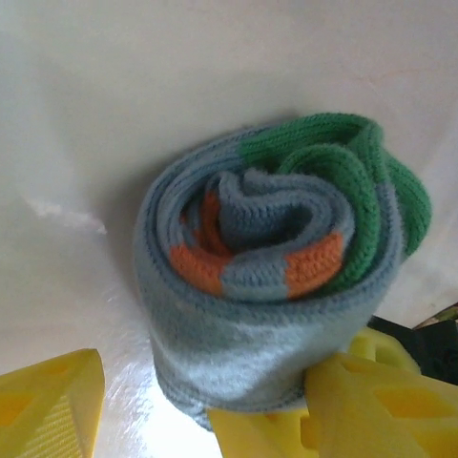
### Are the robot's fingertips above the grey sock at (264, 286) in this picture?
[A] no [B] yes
[A]

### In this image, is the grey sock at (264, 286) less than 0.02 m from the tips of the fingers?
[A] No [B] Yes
[A]

